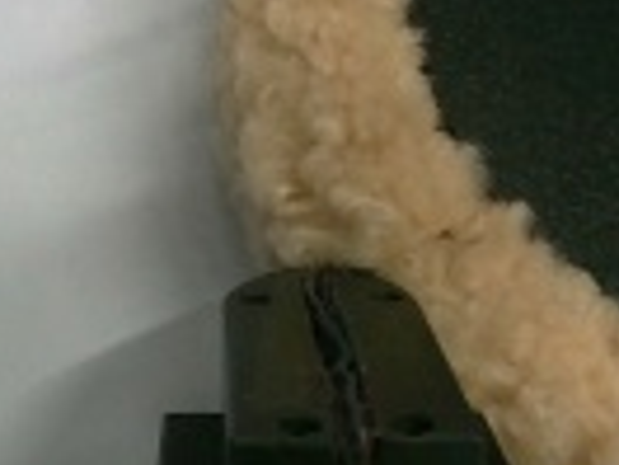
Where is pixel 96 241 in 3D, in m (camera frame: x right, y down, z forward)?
(-0.026, 0.001, 0.123)

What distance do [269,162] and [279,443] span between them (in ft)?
0.145

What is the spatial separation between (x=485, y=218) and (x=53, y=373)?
0.169 ft

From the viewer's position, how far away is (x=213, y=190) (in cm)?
12.9

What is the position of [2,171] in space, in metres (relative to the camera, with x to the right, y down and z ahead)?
(-0.038, -0.008, 0.125)

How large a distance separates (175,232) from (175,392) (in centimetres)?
2.1

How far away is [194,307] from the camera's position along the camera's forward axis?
0.121m

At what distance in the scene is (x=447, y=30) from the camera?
127mm

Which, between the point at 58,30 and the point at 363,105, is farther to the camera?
the point at 58,30

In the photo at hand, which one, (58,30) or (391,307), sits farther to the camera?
(58,30)

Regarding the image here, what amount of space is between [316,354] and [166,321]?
0.123 feet

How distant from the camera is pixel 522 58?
0.128 meters

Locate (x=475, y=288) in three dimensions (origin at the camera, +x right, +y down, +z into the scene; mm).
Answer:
(17, 6, 110)

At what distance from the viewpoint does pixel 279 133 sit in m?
0.113

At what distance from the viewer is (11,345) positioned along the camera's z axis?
0.115 meters

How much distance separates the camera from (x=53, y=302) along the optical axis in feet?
0.388

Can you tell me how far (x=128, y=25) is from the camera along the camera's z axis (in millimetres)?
139

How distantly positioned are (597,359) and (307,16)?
0.048 m

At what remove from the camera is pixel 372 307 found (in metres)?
0.093

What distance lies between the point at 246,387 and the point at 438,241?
3.7cm
